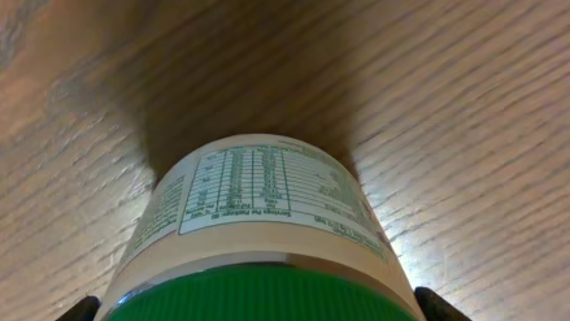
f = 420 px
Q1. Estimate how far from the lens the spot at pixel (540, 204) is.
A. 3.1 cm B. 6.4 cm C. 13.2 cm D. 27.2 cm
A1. C

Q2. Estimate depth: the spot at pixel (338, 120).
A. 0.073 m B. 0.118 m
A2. B

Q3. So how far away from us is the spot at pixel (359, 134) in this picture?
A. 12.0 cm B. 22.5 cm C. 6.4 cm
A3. A

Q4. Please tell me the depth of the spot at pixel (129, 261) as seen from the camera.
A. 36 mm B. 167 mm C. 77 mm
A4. C

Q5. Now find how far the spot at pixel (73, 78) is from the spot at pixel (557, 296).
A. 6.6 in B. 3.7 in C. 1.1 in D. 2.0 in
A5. A

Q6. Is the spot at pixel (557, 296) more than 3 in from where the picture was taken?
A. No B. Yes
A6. B

